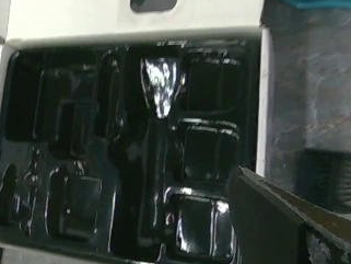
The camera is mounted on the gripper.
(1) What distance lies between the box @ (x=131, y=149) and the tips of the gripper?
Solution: 235 millimetres away.
